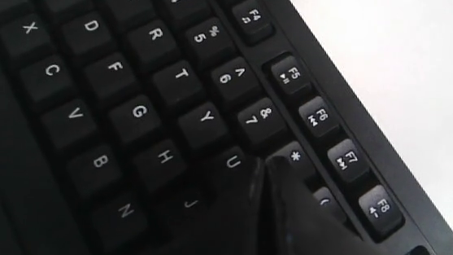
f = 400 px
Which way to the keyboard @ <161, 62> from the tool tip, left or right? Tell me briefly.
Left.
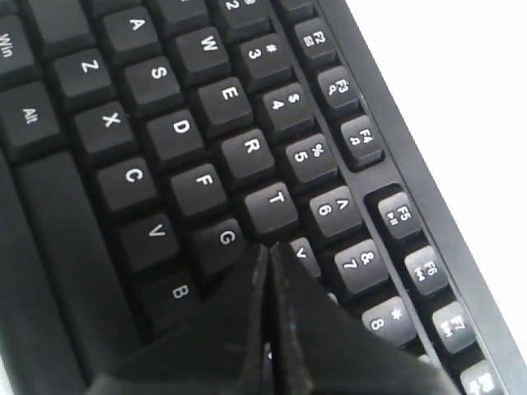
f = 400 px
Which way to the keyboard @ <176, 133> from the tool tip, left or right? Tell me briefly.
Left.
